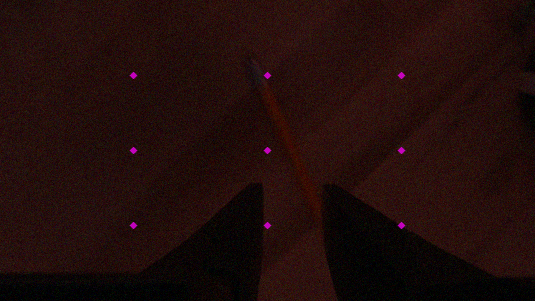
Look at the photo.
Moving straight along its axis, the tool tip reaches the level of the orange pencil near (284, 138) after 107 millimetres.
